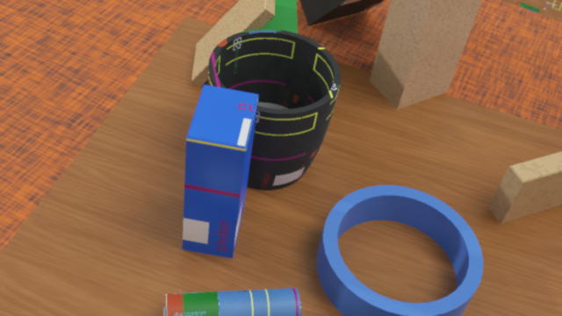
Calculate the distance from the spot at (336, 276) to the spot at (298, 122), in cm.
roughly 8.8 cm
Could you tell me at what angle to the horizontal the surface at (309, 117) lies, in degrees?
roughly 90°
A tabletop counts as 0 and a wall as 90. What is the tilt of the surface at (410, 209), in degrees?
roughly 90°
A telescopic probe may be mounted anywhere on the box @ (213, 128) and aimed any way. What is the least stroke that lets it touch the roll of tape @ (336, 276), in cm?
roughly 4.8 cm
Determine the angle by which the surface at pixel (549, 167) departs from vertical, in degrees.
roughly 90°
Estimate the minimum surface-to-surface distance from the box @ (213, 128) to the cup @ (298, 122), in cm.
roughly 0.7 cm
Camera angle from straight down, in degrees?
roughly 45°
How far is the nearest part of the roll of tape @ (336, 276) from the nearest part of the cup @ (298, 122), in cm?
roughly 3.4 cm
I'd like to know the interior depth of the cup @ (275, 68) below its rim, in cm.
roughly 7.0 cm
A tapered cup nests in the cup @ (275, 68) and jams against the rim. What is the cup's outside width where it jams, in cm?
roughly 7.1 cm
